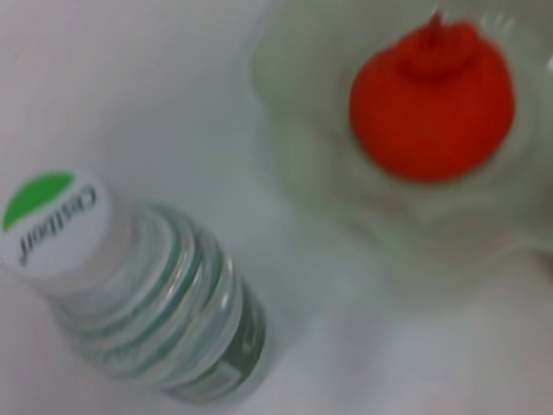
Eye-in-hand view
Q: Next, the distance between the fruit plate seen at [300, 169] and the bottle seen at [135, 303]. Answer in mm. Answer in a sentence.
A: The estimated distance from the bottle seen at [135, 303] to the fruit plate seen at [300, 169] is 131 mm.
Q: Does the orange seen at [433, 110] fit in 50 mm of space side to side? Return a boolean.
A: False
